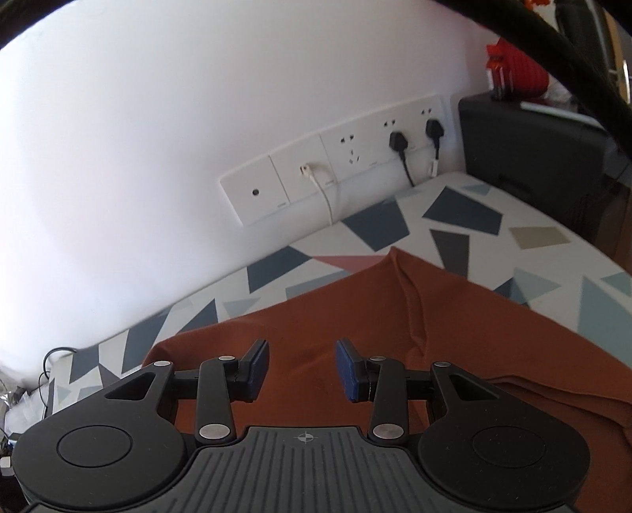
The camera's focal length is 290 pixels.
Please report the distance between the lens and the wall sockets at 348,173. Answer in centimetres. Reply in plain English. -> In camera coordinates, the wall sockets at 348,173 has a depth of 47.1 centimetres.
What is the depth value of the point at 302,188 in centimetres? Reply in plain English. -> The point at 302,188 has a depth from the camera of 46.7 centimetres.
Is the separation between the point at 246,51 and the camera under 60 centimetres? (Y/N) -> Y
Say the depth of the point at 83,241. Answer in centimetres. Reply in plain English. -> From the lens, the point at 83,241 is about 41.0 centimetres away.
Seen from the camera, which is farther off, the point at 551,268 or the point at 215,32? Reply in plain English. -> Of the pair the point at 551,268 and the point at 215,32, the one farther out is the point at 215,32.
